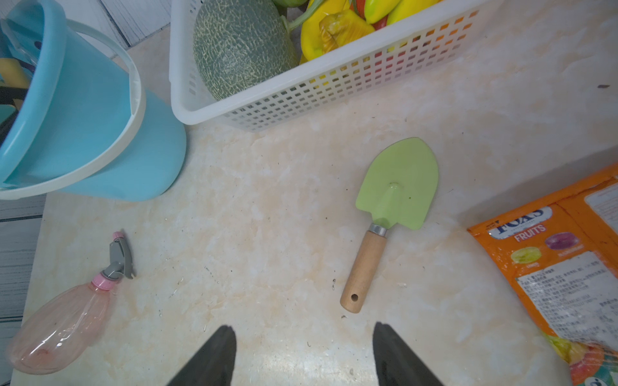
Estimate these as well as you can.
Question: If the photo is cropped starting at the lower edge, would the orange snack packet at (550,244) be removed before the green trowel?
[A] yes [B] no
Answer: [A]

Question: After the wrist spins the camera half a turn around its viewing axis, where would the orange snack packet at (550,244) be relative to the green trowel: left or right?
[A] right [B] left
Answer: [B]

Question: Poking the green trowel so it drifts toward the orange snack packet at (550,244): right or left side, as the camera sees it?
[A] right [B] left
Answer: [B]

